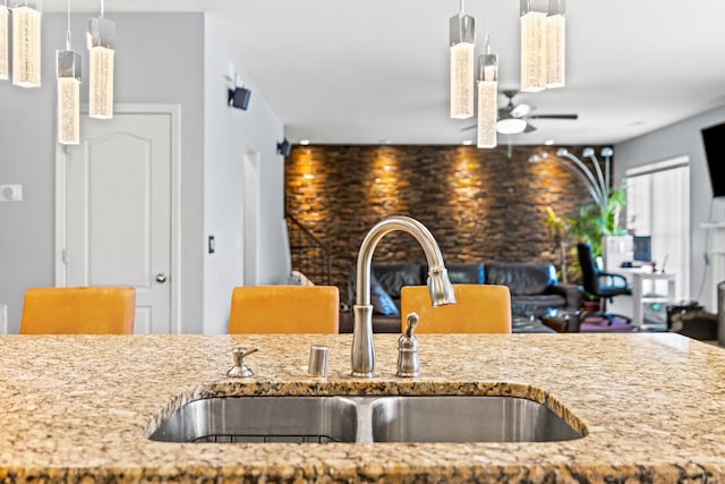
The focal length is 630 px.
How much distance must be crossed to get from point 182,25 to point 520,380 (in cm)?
360

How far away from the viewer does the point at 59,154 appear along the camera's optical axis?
409 centimetres

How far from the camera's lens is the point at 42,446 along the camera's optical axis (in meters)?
0.88

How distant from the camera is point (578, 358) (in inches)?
61.7

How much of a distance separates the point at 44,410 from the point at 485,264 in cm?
792

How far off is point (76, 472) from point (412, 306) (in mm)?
1473

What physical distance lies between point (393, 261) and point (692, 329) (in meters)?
5.04

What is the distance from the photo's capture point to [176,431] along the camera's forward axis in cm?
114

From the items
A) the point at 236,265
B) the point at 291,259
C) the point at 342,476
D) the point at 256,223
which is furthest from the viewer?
the point at 291,259

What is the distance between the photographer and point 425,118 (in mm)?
7781

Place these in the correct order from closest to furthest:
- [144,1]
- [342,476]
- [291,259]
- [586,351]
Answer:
1. [342,476]
2. [586,351]
3. [144,1]
4. [291,259]

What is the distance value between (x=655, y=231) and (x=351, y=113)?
463 cm

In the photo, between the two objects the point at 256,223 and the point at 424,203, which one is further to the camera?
the point at 424,203

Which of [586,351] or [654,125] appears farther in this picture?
[654,125]

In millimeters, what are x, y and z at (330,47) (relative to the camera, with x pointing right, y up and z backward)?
(-244, 1475, -4793)

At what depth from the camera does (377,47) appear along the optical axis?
15.8ft

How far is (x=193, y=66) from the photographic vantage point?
4117 millimetres

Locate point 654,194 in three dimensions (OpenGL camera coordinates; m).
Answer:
(4.07, 0.66, -8.84)

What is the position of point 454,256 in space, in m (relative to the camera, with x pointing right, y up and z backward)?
(1.45, -0.23, -9.91)

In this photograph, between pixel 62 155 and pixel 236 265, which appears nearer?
pixel 62 155

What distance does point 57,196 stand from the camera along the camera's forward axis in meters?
4.09

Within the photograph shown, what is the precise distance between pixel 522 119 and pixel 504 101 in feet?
1.72

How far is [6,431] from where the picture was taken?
94 centimetres
